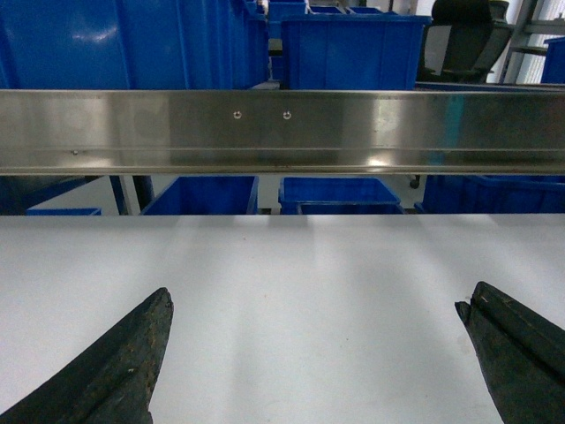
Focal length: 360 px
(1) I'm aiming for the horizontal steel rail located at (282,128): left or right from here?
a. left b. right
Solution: a
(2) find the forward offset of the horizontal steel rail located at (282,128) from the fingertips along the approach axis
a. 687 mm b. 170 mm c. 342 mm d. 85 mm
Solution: c
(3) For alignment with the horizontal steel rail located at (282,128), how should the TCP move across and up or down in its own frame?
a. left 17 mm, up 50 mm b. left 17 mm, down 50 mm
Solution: b
